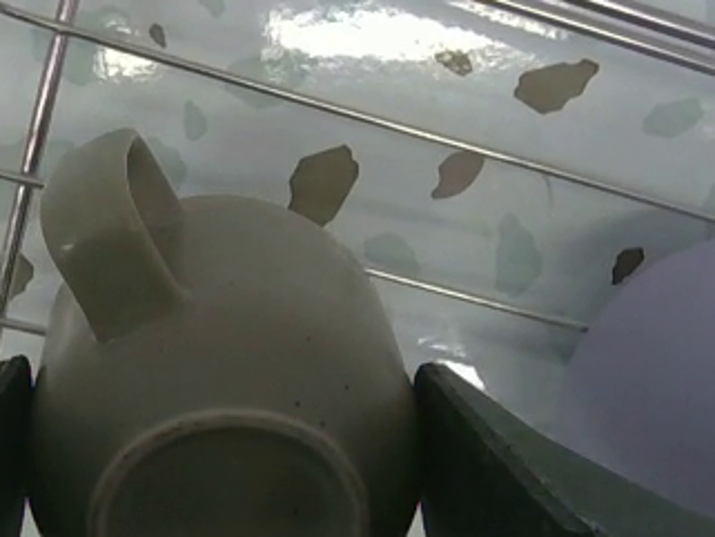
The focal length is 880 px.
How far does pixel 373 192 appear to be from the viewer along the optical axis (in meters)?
0.206

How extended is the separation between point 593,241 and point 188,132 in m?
0.100

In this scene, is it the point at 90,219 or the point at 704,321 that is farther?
the point at 704,321

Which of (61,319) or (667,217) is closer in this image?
(61,319)

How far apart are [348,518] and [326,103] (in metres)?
0.107

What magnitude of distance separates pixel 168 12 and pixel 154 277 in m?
0.092

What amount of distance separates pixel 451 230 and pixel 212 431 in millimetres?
113

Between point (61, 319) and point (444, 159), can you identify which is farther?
point (444, 159)

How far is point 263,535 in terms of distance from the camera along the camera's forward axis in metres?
0.117

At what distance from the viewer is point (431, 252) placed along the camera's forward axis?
213 mm

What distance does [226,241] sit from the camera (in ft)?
0.436

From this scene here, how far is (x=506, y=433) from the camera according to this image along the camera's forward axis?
112 millimetres

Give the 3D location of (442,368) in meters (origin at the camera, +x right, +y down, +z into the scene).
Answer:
(0.013, 0.016, 0.141)

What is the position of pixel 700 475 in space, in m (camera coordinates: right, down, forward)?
(0.056, 0.034, 0.153)

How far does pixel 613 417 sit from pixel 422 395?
54 millimetres

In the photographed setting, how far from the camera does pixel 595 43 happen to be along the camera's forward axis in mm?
207

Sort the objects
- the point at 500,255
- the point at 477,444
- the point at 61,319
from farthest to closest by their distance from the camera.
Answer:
1. the point at 500,255
2. the point at 61,319
3. the point at 477,444

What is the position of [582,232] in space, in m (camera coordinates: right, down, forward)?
(0.053, -0.008, 0.218)

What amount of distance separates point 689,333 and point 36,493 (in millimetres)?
120

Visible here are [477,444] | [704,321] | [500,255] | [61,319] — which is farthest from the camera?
[500,255]

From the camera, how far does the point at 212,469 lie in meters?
0.112

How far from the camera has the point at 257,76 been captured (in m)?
0.195

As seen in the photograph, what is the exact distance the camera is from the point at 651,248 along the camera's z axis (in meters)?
0.222
